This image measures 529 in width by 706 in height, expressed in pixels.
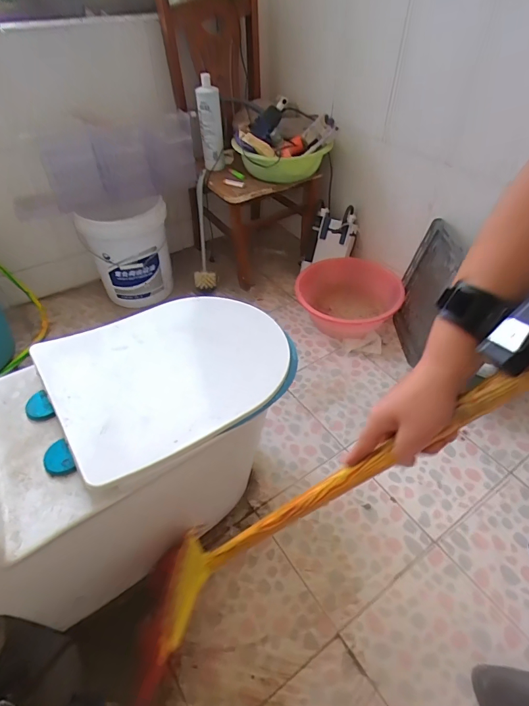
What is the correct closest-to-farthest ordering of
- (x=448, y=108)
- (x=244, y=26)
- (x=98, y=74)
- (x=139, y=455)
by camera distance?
(x=139, y=455), (x=448, y=108), (x=98, y=74), (x=244, y=26)

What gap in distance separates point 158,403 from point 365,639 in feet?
2.083

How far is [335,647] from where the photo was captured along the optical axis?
2.567 ft

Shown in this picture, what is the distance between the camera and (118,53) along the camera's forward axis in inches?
47.72

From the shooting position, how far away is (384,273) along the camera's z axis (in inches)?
59.06

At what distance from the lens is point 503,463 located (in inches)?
42.63

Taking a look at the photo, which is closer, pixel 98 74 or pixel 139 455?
pixel 139 455

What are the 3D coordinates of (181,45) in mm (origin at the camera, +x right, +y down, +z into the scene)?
(-268, -997, 1269)

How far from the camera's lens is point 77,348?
2.505 ft

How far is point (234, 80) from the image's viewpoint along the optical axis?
142.5cm

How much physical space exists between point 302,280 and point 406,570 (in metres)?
1.010

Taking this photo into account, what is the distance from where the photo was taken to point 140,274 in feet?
4.769

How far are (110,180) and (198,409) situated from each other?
41.86 inches

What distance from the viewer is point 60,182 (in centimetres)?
131.4

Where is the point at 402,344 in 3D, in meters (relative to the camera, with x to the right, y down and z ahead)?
(0.481, -0.031, 1.365)

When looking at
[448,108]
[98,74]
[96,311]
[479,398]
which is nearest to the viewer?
[479,398]

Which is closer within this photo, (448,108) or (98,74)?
(448,108)

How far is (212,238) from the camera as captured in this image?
182.6 cm

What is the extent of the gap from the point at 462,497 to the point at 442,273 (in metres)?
0.630

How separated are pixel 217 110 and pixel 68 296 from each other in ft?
3.005

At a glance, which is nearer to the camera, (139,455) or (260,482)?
(139,455)

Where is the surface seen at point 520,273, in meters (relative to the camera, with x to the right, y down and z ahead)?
(0.228, -0.071, 0.348)

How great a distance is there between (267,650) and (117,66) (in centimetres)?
161.1
